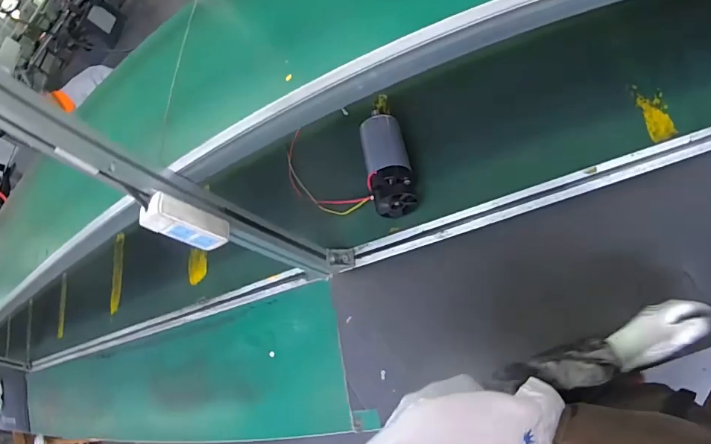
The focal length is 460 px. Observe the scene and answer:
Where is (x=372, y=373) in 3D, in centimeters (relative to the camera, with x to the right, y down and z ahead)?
(2.2, 26.6, 78.2)

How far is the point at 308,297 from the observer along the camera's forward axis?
0.910 m

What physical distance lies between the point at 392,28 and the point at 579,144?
1.275ft

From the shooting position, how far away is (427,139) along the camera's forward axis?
85.9cm

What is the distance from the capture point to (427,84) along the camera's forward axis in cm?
90.0

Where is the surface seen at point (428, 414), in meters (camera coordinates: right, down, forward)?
(0.037, 0.108, 0.241)

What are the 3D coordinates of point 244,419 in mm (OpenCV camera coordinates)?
(-284, 457, 1000)

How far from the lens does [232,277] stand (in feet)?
3.462

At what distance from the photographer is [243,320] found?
99.4 cm

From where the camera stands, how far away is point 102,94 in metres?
0.811

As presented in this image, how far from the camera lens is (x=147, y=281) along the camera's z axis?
1.276 meters

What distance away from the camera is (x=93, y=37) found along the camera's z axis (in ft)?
17.401

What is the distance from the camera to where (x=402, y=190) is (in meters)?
0.807
